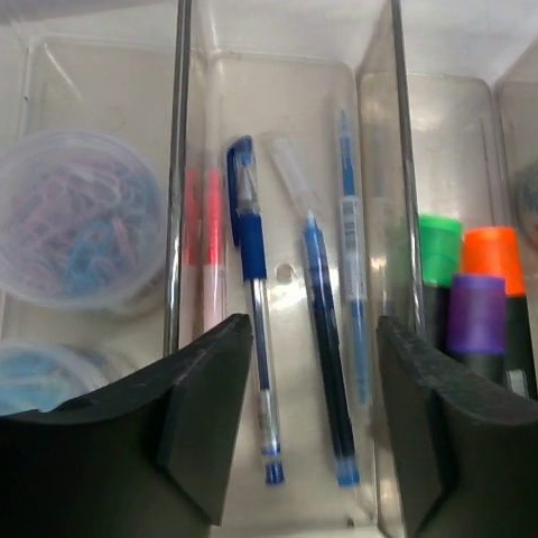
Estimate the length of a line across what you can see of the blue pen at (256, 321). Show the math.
Actual span ≈ 15.0 cm
Opposite edges: (237, 140), (274, 484)
Apparent span = √((274 - 237)² + (484 - 140)²) = 346 px
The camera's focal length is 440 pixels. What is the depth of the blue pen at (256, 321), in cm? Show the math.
Depth = focal length × actual span / apparent span = 440 × 15.0 / 346 = 19.1 cm
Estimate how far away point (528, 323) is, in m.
0.20
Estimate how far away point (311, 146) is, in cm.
21.3
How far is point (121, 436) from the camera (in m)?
0.06
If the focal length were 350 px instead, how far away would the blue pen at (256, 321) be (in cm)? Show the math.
Depth = focal length × actual span / apparent span = 350 × 15.0 / 346 = 15.2 cm
